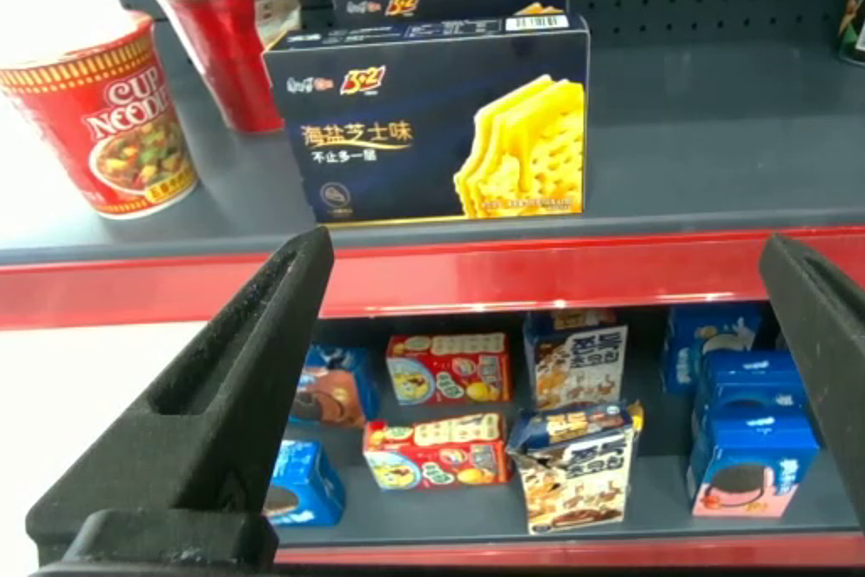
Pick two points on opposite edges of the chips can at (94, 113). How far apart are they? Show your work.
Physical size ≈ 9.7 cm
Endpoints: (71, 51), (134, 216)
Apparent size = sqrt((134 - 71)^2 + (216 - 51)^2) = 177 px
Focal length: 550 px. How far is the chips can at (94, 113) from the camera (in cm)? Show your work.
Distance from the camera = focal length * physical size / apparent size = 550 * 9.7 / 177 = 30.1 cm
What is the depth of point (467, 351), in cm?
63.9
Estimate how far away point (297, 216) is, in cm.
32.8
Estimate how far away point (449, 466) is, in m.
0.58
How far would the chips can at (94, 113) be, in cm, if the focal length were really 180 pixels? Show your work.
Distance from the camera = focal length * physical size / apparent size = 180 * 9.7 / 177 = 9.9 cm
